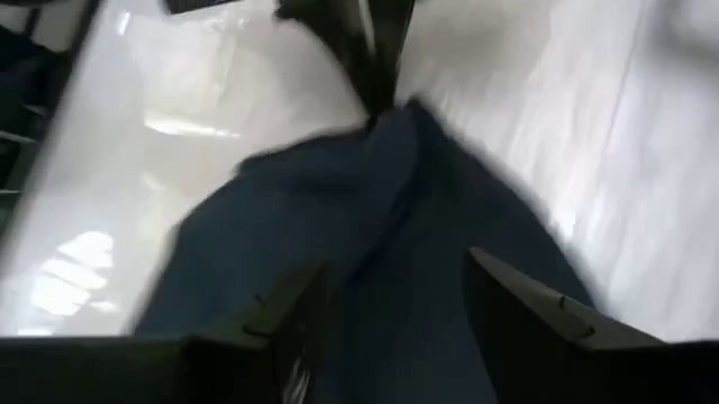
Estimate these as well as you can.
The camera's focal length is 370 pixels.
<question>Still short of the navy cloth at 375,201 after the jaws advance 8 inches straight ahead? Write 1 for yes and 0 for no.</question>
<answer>0</answer>
